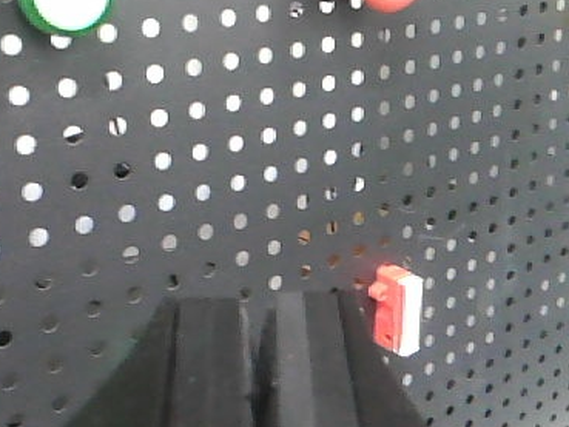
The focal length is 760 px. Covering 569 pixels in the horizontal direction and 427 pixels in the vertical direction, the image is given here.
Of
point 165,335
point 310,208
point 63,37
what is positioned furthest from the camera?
point 310,208

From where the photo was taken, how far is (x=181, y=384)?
0.289 ft

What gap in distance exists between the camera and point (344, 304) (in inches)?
4.23

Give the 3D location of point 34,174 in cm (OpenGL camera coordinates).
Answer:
(-8.1, 1.3, -24.4)

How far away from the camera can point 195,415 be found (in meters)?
0.083

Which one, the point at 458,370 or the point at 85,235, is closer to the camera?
the point at 85,235

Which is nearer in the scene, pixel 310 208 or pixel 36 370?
pixel 36 370

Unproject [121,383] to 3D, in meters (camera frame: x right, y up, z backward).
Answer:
(-0.019, -0.020, -0.090)

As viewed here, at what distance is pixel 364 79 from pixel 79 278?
0.145 metres

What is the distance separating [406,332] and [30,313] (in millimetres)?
171

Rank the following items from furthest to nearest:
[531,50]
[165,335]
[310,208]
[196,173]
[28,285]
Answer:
1. [531,50]
2. [310,208]
3. [196,173]
4. [28,285]
5. [165,335]

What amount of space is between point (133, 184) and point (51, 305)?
50mm

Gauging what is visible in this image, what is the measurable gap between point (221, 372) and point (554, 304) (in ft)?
1.320

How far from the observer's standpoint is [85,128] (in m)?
0.250

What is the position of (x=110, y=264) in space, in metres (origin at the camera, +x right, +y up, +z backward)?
(-0.061, -0.018, -0.269)

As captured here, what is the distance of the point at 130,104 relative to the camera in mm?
258

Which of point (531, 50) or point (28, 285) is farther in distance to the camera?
point (531, 50)

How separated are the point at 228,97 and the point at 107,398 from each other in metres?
0.207

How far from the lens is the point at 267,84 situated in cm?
29.1

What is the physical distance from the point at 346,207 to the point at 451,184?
7.3 cm

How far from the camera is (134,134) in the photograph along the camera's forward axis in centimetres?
26.2

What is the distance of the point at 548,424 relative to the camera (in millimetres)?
485

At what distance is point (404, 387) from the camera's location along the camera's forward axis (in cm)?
38.9
